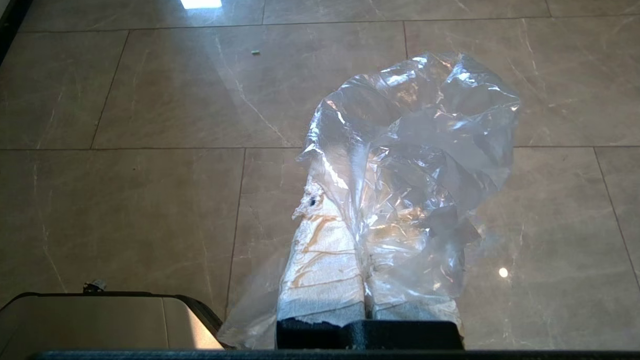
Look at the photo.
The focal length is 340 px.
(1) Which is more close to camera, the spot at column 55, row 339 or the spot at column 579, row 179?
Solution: The spot at column 55, row 339 is closest.
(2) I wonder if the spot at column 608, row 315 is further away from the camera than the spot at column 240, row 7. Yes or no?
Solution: no
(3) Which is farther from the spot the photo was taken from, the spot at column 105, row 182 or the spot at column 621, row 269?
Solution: It's the spot at column 105, row 182.
